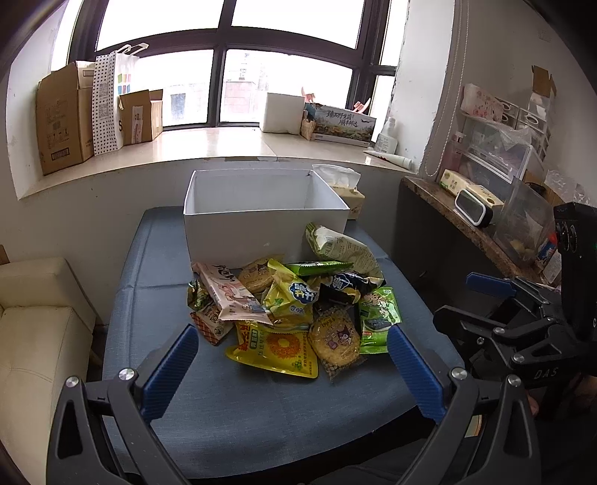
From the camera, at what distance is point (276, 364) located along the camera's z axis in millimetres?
272

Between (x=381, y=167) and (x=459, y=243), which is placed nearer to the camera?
(x=381, y=167)

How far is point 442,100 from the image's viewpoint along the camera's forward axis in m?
0.54

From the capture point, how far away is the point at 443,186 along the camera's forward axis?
715 mm

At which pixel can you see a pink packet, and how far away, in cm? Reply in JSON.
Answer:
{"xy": [230, 292], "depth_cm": 30.2}

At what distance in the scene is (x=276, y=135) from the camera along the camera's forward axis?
838 mm

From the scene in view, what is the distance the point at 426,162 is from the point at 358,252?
0.61 meters

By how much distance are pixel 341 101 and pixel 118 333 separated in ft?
4.40

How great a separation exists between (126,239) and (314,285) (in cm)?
59.7

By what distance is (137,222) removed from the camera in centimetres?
54.5

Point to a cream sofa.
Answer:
[40,321]

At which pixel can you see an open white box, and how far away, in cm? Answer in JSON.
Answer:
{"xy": [266, 219], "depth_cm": 36.7}

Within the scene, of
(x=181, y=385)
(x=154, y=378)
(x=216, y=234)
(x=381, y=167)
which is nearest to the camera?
(x=154, y=378)

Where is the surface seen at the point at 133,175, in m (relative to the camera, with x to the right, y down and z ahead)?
(-0.422, -0.217, 0.462)

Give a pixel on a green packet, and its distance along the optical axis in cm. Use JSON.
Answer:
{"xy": [378, 316], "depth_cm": 34.5}

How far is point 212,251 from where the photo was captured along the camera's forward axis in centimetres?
37.4

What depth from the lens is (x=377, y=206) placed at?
79.5cm

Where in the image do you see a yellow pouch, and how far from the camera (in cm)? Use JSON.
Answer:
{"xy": [275, 349], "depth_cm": 28.4}

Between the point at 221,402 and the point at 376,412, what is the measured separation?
20.3 centimetres

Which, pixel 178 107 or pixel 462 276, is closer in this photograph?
pixel 178 107

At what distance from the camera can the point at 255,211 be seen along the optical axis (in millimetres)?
351

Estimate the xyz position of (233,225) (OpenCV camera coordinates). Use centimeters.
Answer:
(-9.8, -5.3, 35.5)

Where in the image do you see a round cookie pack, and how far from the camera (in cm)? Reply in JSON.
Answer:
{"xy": [333, 340], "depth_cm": 30.7}
